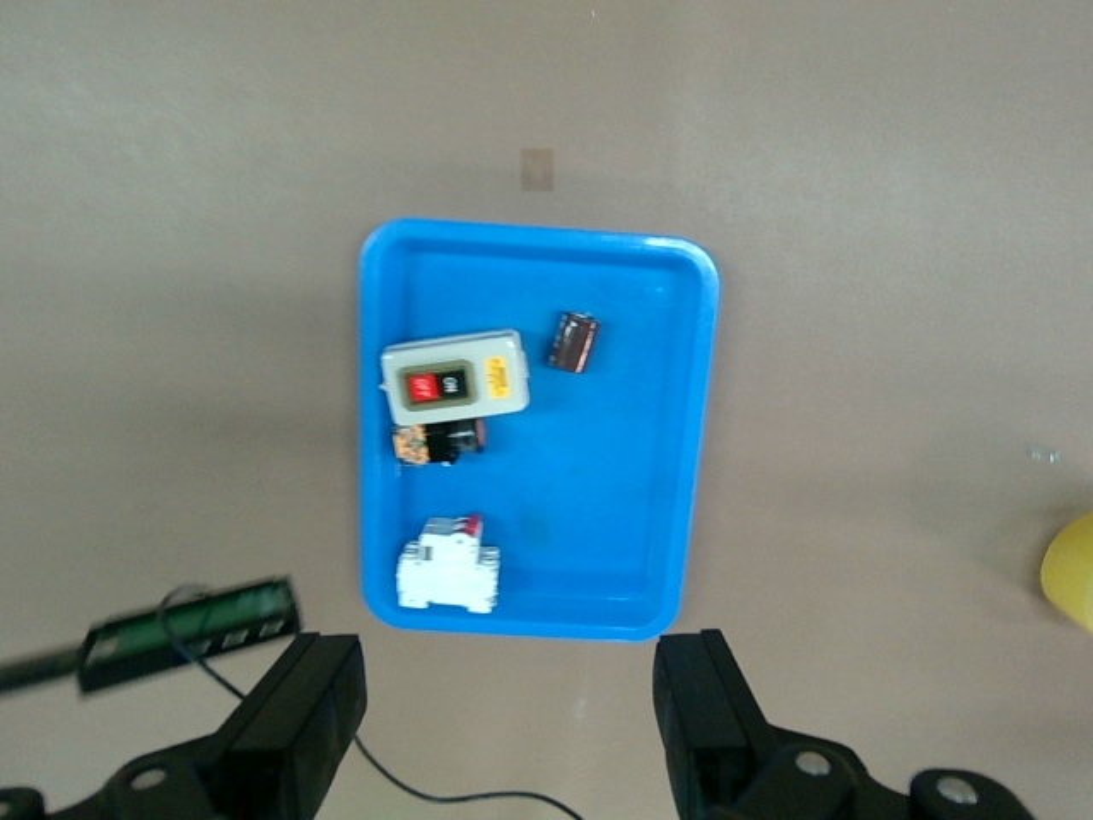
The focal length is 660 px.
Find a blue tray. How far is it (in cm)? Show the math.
Location: (578, 486)
Opposite edges: (516, 633), (542, 228)
Size in the image = sqrt((542 - 516)^2 + (633 - 228)^2) = 406 px
Physical size ≈ 32.8 cm
Depth = focal length * physical size / size in the image = 660 * 32.8 / 406 = 53.3 cm
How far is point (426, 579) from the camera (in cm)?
53.4
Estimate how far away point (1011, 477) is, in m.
0.56
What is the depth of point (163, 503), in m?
0.56
